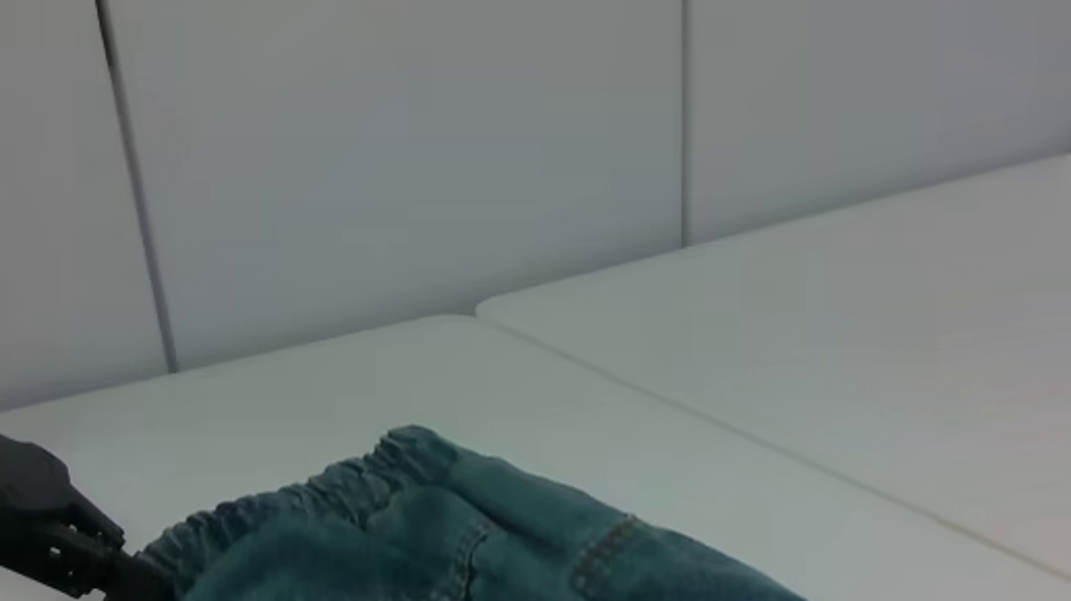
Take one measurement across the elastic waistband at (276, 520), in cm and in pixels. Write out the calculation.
True size ≈ 12.5 cm
Endpoints: (163, 569), (452, 445)
Size in pixels = √((452 − 163)² + (569 − 445)²) = 314 px
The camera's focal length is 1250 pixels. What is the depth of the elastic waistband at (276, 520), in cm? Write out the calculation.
Depth = focal length × true size ÷ size in pixels = 1250 × 12.5 ÷ 314 = 49.8 cm
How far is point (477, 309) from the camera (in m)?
0.847
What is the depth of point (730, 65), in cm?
89.6
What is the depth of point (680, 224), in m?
0.930
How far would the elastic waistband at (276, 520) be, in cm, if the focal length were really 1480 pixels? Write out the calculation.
Depth = focal length × true size ÷ size in pixels = 1480 × 12.5 ÷ 314 = 58.9 cm
